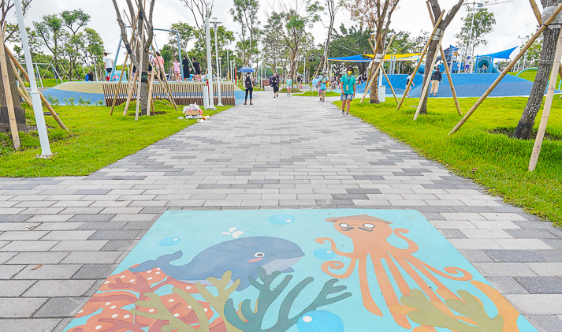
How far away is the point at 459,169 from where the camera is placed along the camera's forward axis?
556 centimetres

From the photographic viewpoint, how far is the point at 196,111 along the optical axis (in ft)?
40.2

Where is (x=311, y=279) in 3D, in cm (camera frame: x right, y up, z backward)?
(24, -88, -256)

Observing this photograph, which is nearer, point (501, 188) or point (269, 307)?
point (269, 307)

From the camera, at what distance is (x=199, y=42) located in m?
39.4

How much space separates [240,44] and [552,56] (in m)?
43.3

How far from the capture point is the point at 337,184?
494 cm

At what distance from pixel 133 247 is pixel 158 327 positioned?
1.22 metres

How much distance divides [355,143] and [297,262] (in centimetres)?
588

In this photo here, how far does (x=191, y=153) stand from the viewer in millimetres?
7146

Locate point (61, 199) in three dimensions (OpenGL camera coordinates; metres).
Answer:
(-2.91, -0.44, -4.42)

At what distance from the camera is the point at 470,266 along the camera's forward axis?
2750mm

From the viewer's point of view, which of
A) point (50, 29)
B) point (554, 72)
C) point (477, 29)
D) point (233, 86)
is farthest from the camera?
point (477, 29)

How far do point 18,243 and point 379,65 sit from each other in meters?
15.1

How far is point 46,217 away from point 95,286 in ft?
6.18

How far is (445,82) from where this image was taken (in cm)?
2298

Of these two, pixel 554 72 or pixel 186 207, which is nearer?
pixel 186 207

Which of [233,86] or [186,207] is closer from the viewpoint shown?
[186,207]

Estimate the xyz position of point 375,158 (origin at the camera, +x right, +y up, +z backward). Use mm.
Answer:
(1921, 148, -6579)

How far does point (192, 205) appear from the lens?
13.7 ft

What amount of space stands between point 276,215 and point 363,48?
5239 cm

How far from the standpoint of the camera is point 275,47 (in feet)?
166

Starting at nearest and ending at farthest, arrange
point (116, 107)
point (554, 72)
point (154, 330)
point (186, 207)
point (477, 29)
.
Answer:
point (154, 330), point (186, 207), point (554, 72), point (116, 107), point (477, 29)
